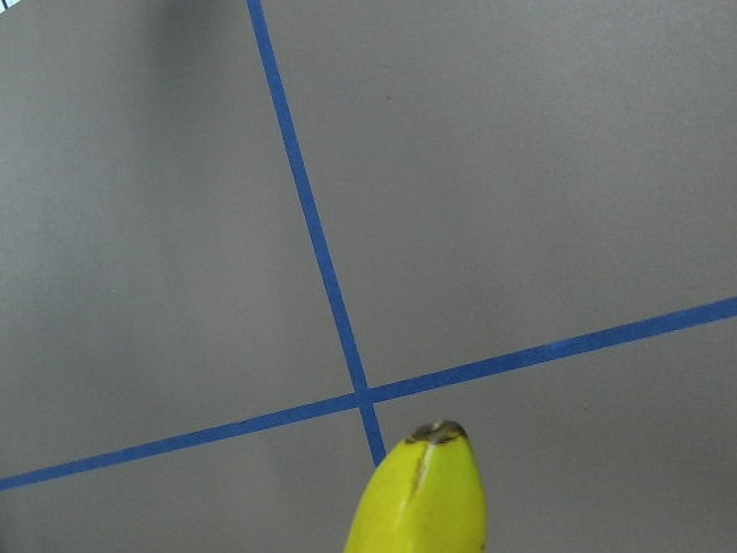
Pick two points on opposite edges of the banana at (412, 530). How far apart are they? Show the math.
Actual span: about 3.8 cm
Edges: (354, 518), (484, 545)
Apparent span = sqrt((484 - 354)^2 + (545 - 518)^2) = 133 px
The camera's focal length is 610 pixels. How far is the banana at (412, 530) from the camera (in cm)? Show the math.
Depth = focal length * actual span / apparent span = 610 * 3.8 / 133 = 17.4 cm
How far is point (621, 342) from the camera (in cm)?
35.0
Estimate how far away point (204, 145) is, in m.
0.458
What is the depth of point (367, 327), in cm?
40.8
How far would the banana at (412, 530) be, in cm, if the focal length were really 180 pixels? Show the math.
Depth = focal length * actual span / apparent span = 180 * 3.8 / 133 = 5.1 cm
